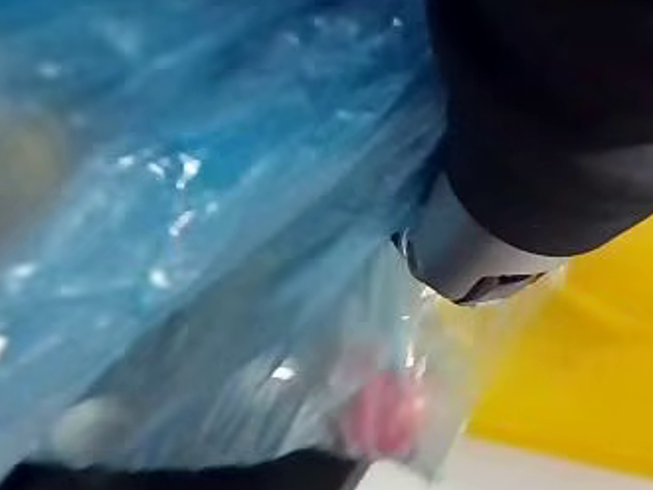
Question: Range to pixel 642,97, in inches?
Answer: 2.4 inches

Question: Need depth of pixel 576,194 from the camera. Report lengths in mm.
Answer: 81 millimeters

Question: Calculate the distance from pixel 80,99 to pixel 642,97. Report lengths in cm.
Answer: 9.6 centimeters

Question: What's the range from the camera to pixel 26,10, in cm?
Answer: 11.4 centimeters

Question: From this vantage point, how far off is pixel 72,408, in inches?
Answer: 5.3 inches

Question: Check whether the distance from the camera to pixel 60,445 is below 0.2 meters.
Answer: yes

